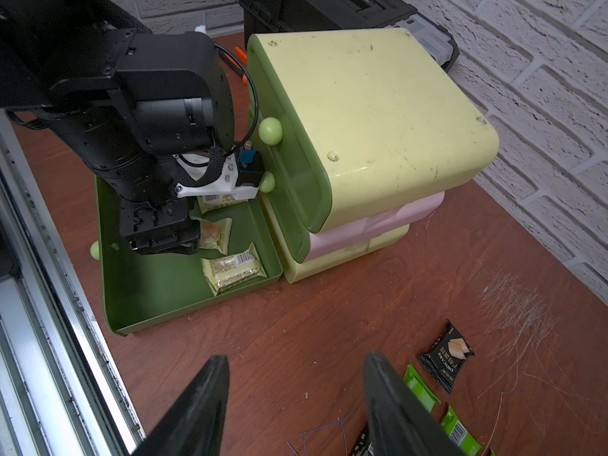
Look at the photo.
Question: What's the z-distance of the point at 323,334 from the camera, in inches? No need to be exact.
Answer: about 14 in

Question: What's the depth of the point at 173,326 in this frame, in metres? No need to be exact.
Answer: about 0.31 m

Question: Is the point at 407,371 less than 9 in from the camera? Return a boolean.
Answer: false

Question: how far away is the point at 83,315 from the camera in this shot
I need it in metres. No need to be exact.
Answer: about 0.31 m

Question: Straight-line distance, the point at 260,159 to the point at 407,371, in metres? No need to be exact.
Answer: about 0.33 m

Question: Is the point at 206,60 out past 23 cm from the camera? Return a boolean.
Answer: false

